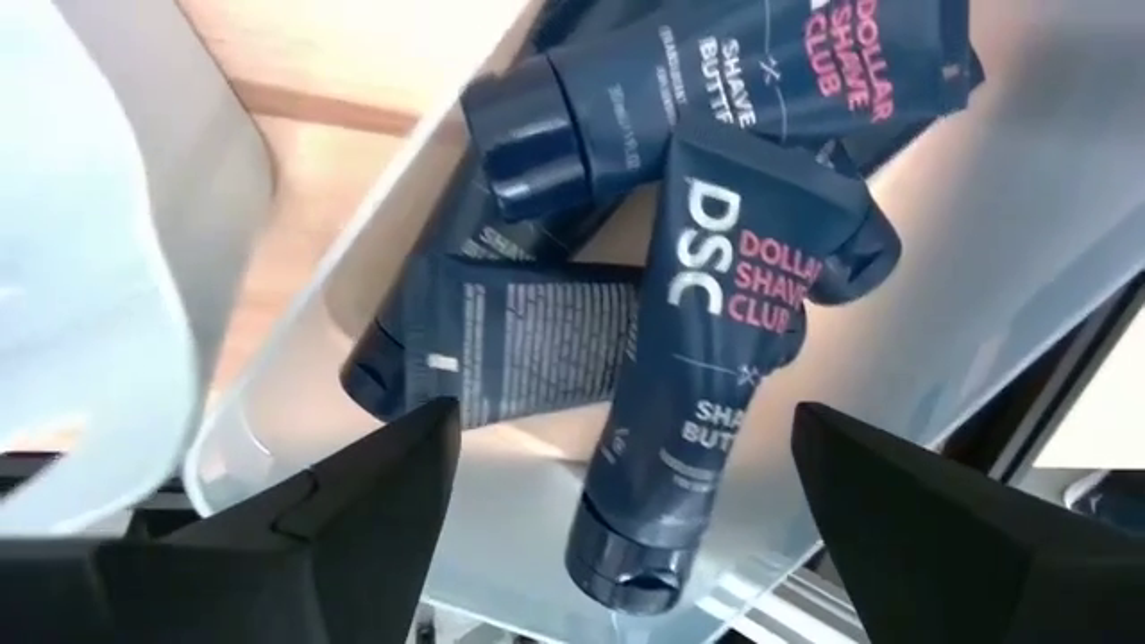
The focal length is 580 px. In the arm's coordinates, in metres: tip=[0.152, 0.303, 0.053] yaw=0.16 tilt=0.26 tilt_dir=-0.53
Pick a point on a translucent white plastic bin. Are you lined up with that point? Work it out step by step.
Translucent white plastic bin: at (1011, 195)
Spot straight below the gripper: (616, 392)
Offset right in the picture ≈ 0.113 m
Offset up in the picture ≈ 0.025 m
Picture right, in the arm's axes = (cos(yaw), sin(yaw)) = (cos(0.16), sin(0.16)) = (0.987, 0.159)
Picture up, in the arm's axes = (-sin(yaw), cos(yaw)) = (-0.159, 0.987)
Move = offset right · picture right + offset up · picture up = 0.113 · (0.987, 0.159) + 0.025 · (-0.159, 0.987) = (0.108, 0.043) m
New position = tip + move = (0.152, 0.303) + (0.108, 0.043) = (0.260, 0.346) m
Distance to move = √(0.108² + 0.043²) = 0.116 m
Lined up (within 0.02 m)? 0.116 ≥ 0.02, so no
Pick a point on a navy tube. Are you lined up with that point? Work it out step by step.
Navy tube: at (761, 211)
Spot straight below the gripper: (616, 392)
Offset right in the picture ≈ 0.027 m
Offset up in the picture ≈ 0.036 m
Picture right, in the arm's axes = (cos(yaw), sin(yaw)) = (cos(0.16), sin(0.16)) = (0.987, 0.159)
Picture up, in the arm's axes = (-sin(yaw), cos(yaw)) = (-0.159, 0.987)
Move = offset right · picture right + offset up · picture up = 0.027 · (0.987, 0.159) + 0.036 · (-0.159, 0.987) = (0.021, 0.040) m
New position = tip + move = (0.152, 0.303) + (0.021, 0.040) = (0.173, 0.343) m
Distance to move = √(0.021² + 0.040²) = 0.045 m
Lined up (within 0.02 m)? 0.045 ≥ 0.02, so no
